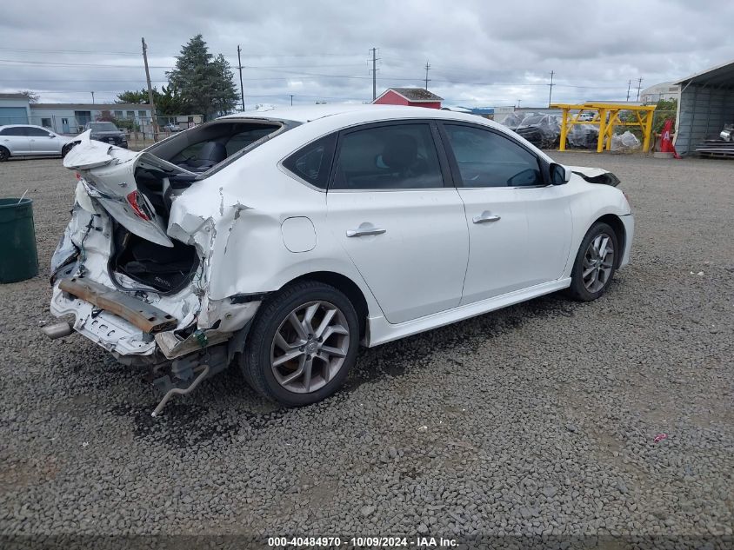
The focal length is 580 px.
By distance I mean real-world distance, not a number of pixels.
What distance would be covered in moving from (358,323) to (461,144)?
1516mm

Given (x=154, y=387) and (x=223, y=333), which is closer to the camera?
(x=223, y=333)

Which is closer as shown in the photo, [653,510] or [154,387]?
[653,510]

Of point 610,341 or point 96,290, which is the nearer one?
point 96,290

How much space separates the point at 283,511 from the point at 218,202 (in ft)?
5.05

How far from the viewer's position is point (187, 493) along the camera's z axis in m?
2.77

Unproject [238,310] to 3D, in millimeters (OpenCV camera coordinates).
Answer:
(-662, 184, 3008)

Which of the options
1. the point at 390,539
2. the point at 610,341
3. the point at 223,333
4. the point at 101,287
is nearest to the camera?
the point at 390,539

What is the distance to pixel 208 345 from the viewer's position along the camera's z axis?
3020 mm

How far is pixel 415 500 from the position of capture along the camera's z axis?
2.73 meters

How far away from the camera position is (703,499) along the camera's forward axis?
270 cm

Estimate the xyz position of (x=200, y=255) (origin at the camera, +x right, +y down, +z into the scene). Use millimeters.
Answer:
(-855, -98, 2993)

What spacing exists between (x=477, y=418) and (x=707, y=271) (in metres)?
4.31

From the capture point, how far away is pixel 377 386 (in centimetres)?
379

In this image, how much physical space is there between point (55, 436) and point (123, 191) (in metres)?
1.41

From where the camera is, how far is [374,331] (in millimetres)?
3686

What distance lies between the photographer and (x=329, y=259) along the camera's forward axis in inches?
130

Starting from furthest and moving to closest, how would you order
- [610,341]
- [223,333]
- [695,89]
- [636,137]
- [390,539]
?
[636,137], [695,89], [610,341], [223,333], [390,539]

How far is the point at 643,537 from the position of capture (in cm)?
250

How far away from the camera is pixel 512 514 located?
262 centimetres

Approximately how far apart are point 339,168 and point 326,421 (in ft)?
4.92

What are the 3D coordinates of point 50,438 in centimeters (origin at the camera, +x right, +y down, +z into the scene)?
(-174, 90, 320)

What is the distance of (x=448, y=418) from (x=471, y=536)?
0.94 m
